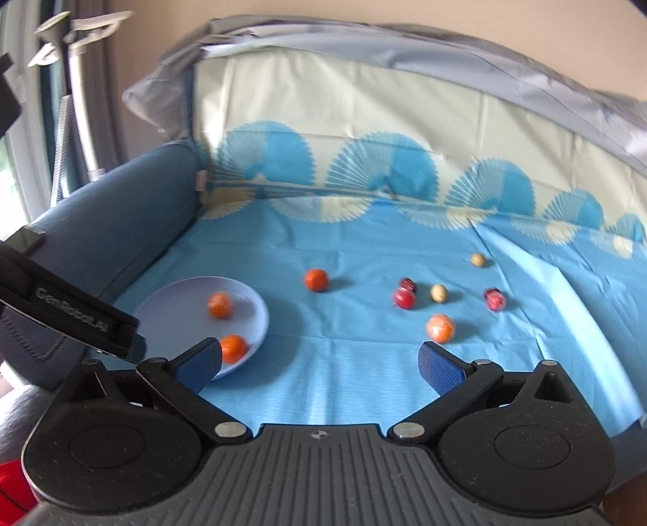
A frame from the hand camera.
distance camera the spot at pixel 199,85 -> 631 mm
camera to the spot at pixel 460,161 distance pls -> 649 mm
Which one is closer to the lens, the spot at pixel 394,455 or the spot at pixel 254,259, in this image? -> The spot at pixel 394,455
